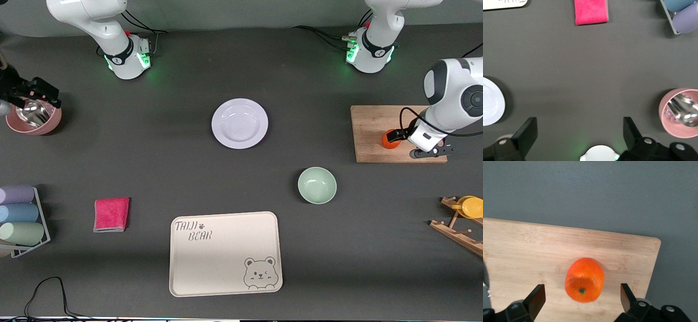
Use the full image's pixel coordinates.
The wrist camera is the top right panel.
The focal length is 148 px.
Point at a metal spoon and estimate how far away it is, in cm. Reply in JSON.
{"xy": [688, 112], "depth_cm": 54.9}
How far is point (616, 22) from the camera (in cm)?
55.4
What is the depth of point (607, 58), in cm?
58.3
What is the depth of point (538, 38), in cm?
56.8
